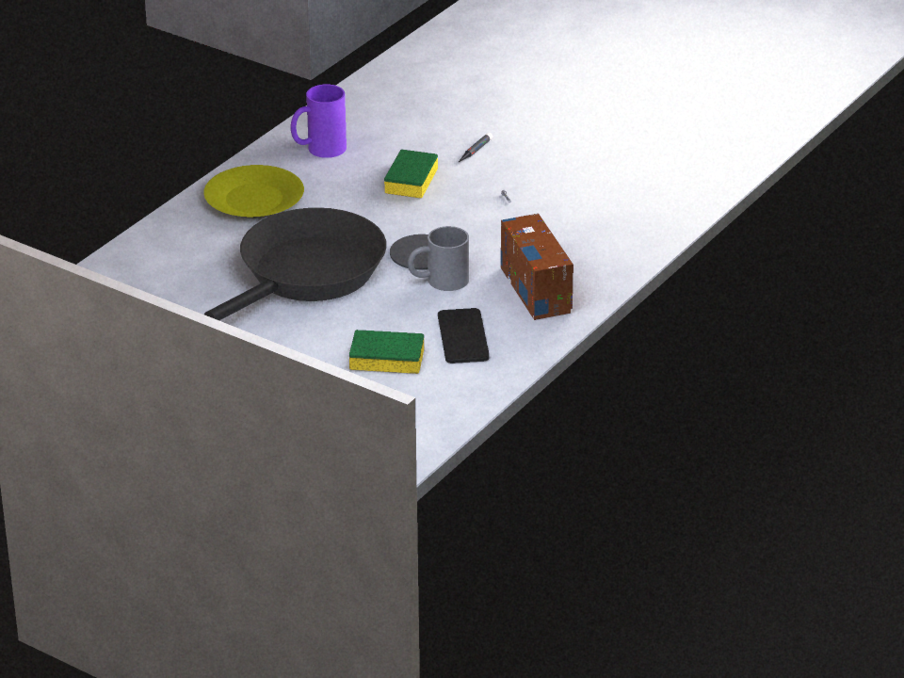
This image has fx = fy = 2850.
Input: For this image, determine the depth of the box at column 537, row 266. (in centimeters)
Output: 452cm
Input: Compute the depth of the spot at pixel column 322, row 236 in camera coordinates. (in centimeters)
Output: 476cm
Input: Please report the distance between the lens and the mug at column 444, row 258. (in centimeters)
Output: 460cm
Input: What's the distance from my viewpoint to the plate at column 253, row 190? (in centimeters)
Output: 489cm
Input: Which has more distance from the camera: the spot at pixel column 276, row 256 or the spot at pixel column 299, row 100?
Output: the spot at pixel column 299, row 100
Input: Camera distance of the spot at pixel column 442, row 277? (in centimeters)
Output: 462cm
